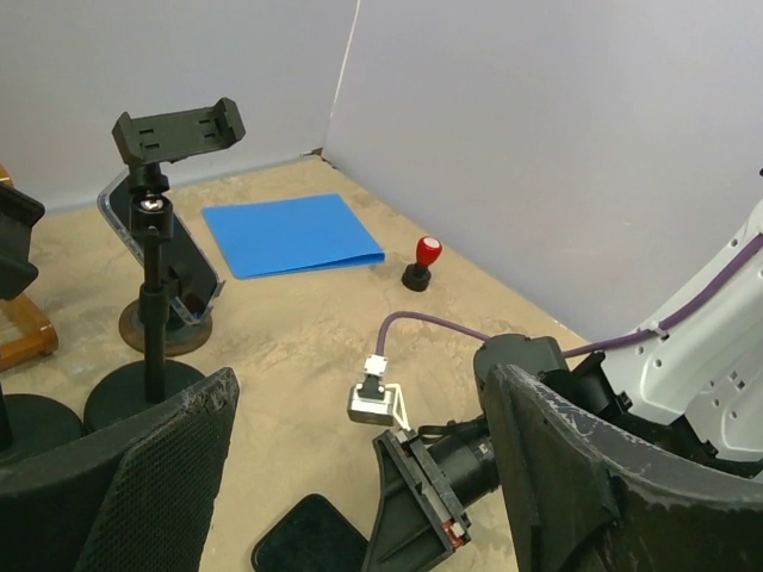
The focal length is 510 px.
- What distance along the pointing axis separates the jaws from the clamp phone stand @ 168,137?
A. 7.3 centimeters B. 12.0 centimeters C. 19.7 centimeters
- C. 19.7 centimeters
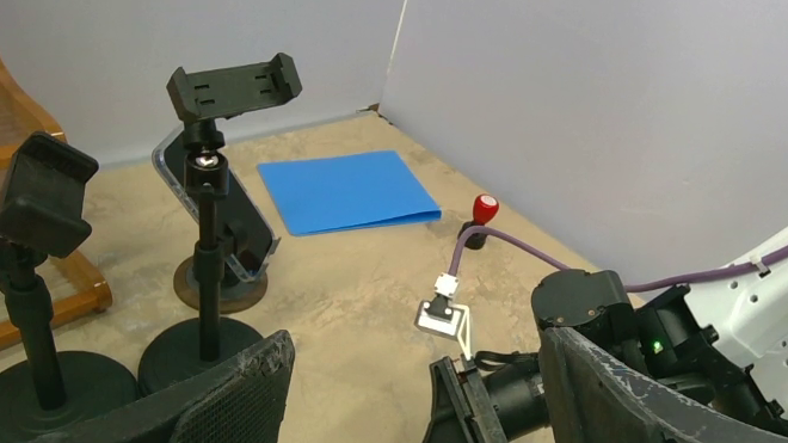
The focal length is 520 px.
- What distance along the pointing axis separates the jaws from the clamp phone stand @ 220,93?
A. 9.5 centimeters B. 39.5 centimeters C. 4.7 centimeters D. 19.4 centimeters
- D. 19.4 centimeters
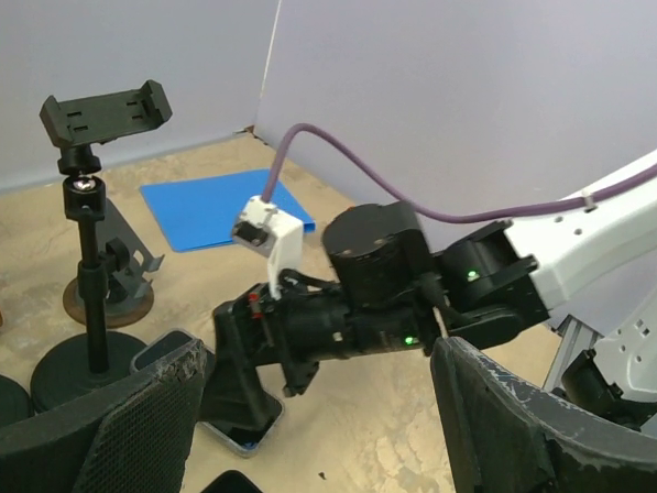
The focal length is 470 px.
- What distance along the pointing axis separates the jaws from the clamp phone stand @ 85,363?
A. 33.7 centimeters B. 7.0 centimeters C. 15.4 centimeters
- C. 15.4 centimeters
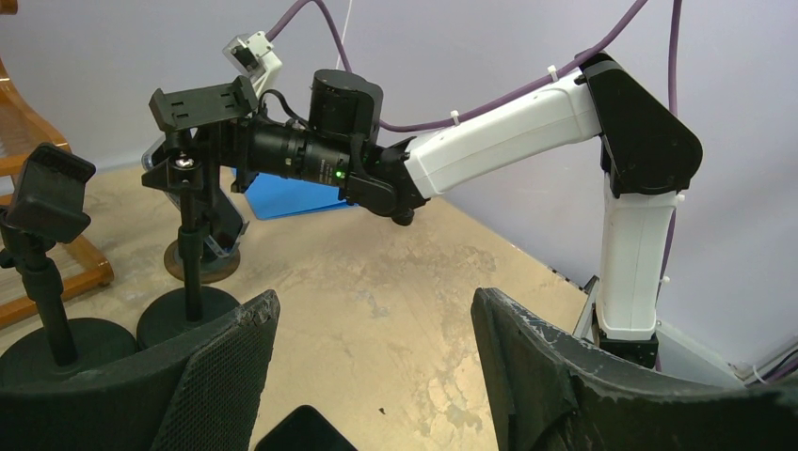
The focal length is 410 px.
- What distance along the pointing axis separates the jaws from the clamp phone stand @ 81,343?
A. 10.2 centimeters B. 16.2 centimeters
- A. 10.2 centimeters
